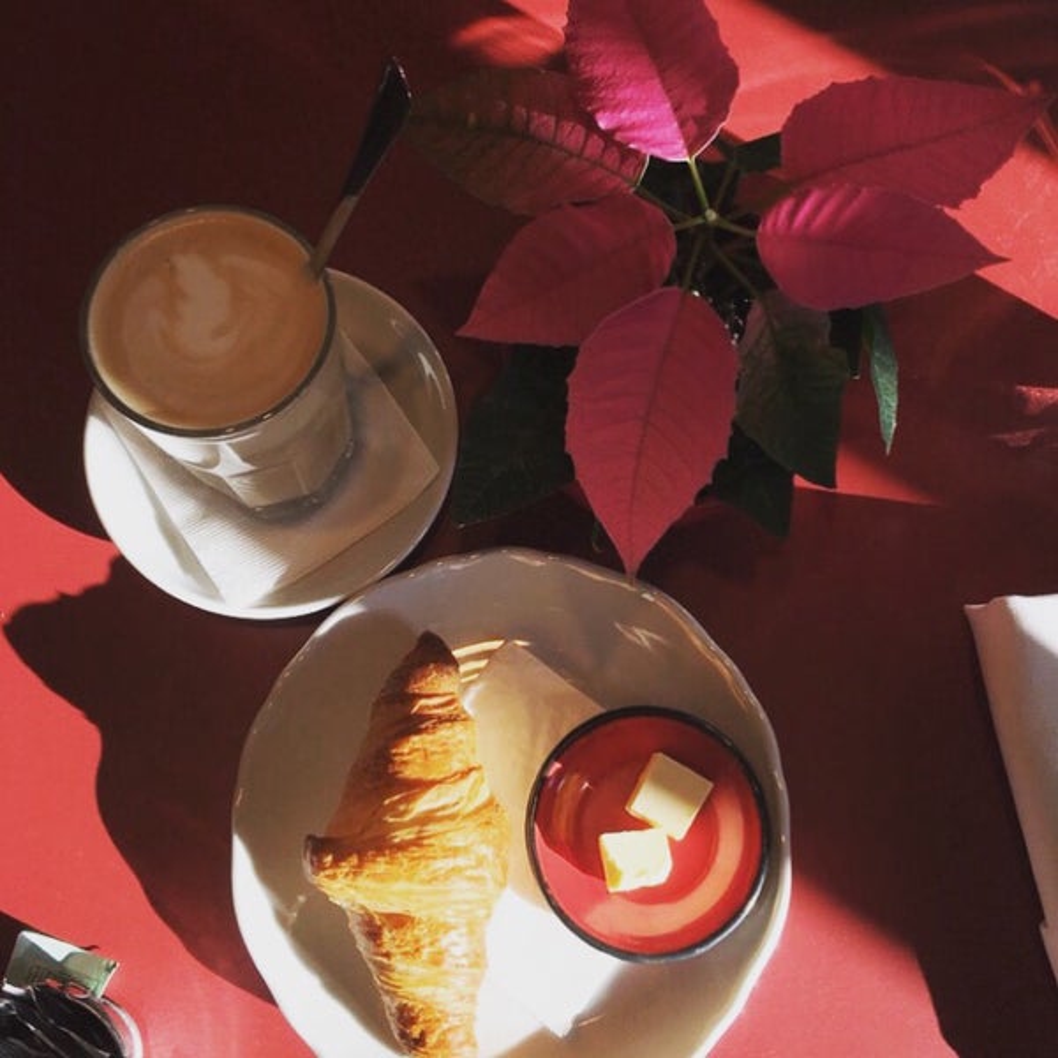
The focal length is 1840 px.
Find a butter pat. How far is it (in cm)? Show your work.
Position in the image: (669, 796)
Endpoints: (665, 833), (674, 760)
Apparent size = √((674 - 665)² + (833 - 760)²) = 74 px
Physical size ≈ 2.5 cm
Depth = focal length × physical size / apparent size = 1840 × 2.5 / 74 = 62.2 cm
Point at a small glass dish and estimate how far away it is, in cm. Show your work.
Position in the image: (697, 856)
Endpoints: (582, 723), (711, 946)
Apparent size = √((711 - 582)² + (946 - 723)²) = 258 px
Physical size ≈ 9.1 cm
Depth = focal length × physical size / apparent size = 1840 × 9.1 / 258 = 64.9 cm
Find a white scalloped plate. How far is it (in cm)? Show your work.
Position in the image: (334, 725)
Endpoints: (233, 836), (773, 746)
Apparent size = √((773 - 233)² + (836 - 746)²) = 547 px
Physical size ≈ 19.9 cm
Depth = focal length × physical size / apparent size = 1840 × 19.9 / 547 = 66.9 cm
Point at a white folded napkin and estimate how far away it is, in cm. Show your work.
Position in the image: (521, 910)
Endpoints: (510, 642), (556, 1034)
Apparent size = √((556 - 510)² + (1034 - 642)²) = 395 px
Physical size ≈ 14.4 cm
Depth = focal length × physical size / apparent size = 1840 × 14.4 / 395 = 67.1 cm
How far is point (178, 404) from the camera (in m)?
0.615
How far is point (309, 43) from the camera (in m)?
0.721
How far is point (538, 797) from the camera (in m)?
0.657
